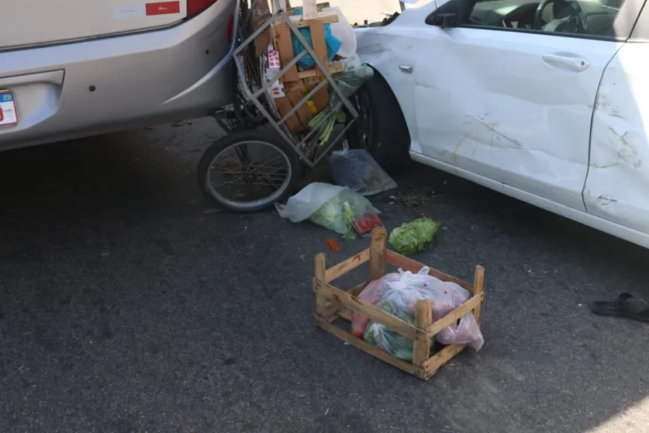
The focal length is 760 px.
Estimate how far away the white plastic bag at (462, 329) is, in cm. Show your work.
Edge pixels: (439, 342), (475, 318)
Actual size ≈ 16.9 cm
Size in the image = √((475 − 439)² + (342 − 318)²) = 43 px
Depth = focal length × actual size / size in the image = 760 × 16.9 / 43 = 298.7 cm
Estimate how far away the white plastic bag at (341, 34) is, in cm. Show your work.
Edge pixels: (329, 6), (352, 57)
Actual size ≈ 33.0 cm
Size in the image = √((352 − 329)² + (57 − 6)²) = 56 px
Depth = focal length × actual size / size in the image = 760 × 33.0 / 56 = 447.9 cm
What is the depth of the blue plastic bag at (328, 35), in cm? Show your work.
Edge pixels: (300, 8), (300, 68)
Actual size ≈ 34.0 cm
Size in the image = 68 − 8 = 60 px
Depth = focal length × actual size / size in the image = 760 × 34.0 / 60 = 430.7 cm
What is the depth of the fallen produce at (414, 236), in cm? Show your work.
Edge pixels: (389, 244), (440, 226)
Actual size ≈ 27.1 cm
Size in the image = √((440 − 389)² + (244 − 226)²) = 54 px
Depth = focal length × actual size / size in the image = 760 × 27.1 / 54 = 381.4 cm
